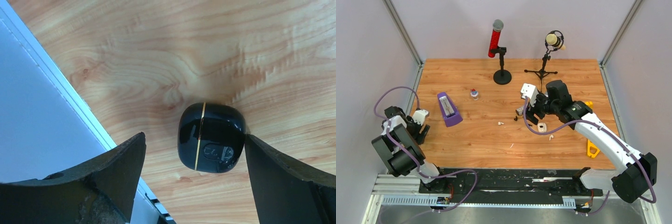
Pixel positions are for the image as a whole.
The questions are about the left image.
For the next grasp on the closed black charging case at pixel 212,137, shift left or shift right? From what I can see, right.
How far away does the closed black charging case at pixel 212,137 sit from the point where this was shot? 129 mm from the camera.
